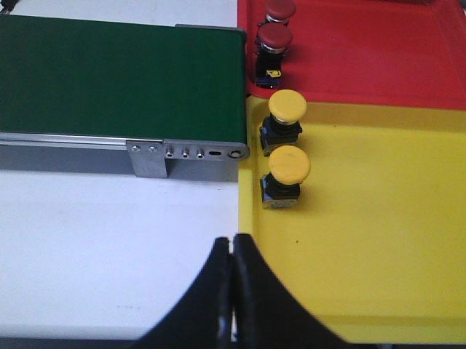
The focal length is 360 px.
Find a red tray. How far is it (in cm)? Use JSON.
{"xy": [360, 51], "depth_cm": 49.9}
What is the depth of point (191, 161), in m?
0.400
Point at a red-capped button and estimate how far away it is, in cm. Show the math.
Location: (275, 35)
Edge pixels: (258, 35), (292, 35)
Size in pixels = 292 - 258 = 34 px
Physical size ≈ 3.8 cm
Distance from the camera = focal length × physical size / size in pixels = 360 × 3.8 / 34 = 40.2 cm
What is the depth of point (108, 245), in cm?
34.6
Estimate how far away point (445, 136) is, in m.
0.437
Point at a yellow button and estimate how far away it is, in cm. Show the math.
Location: (288, 163)
Edge pixels: (269, 165), (309, 165)
Size in pixels = 309 - 269 = 40 px
Physical size ≈ 3.6 cm
Distance from the camera = focal length × physical size / size in pixels = 360 × 3.6 / 40 = 32.4 cm
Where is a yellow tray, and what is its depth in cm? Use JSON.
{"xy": [368, 251], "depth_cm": 35.8}
